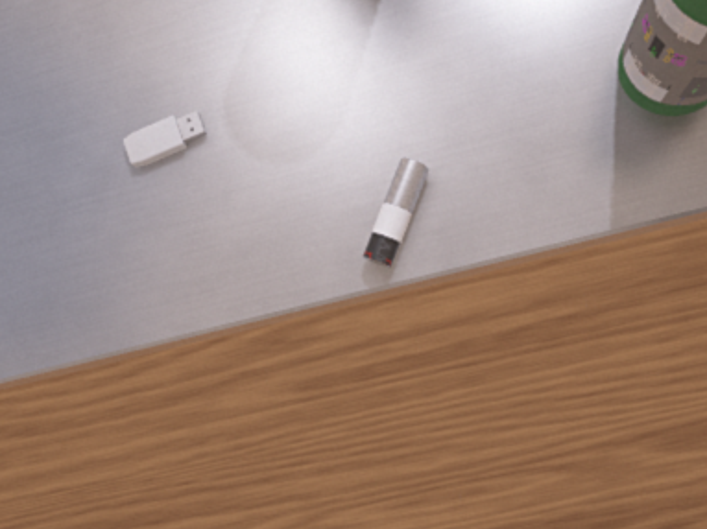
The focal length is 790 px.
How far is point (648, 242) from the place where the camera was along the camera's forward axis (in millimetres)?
1237

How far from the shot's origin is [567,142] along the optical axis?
0.369 meters

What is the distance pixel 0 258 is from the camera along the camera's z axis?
0.406 meters

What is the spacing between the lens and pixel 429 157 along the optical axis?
0.378m

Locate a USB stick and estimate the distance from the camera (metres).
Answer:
[163, 139], 0.393 metres

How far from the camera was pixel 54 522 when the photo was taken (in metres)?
1.322

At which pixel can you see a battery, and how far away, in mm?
[395,212], 363 mm

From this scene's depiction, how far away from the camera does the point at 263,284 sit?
1.255 feet

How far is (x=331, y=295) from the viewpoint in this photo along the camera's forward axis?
1.236 feet
